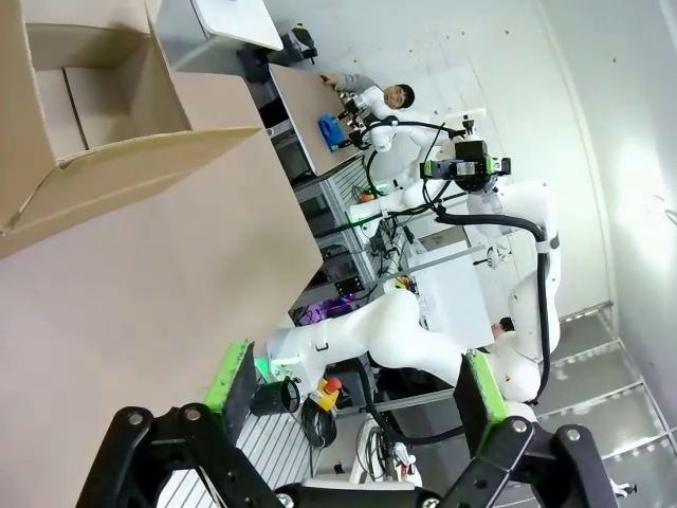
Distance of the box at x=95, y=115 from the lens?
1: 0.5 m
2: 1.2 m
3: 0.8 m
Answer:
1
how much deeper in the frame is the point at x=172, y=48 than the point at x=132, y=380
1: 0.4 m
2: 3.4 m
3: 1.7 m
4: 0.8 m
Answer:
3
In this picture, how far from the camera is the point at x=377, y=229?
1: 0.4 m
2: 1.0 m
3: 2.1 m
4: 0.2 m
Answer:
3
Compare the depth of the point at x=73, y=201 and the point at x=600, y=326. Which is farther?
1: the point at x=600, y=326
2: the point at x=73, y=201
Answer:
1
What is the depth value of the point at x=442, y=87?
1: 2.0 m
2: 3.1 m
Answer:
2
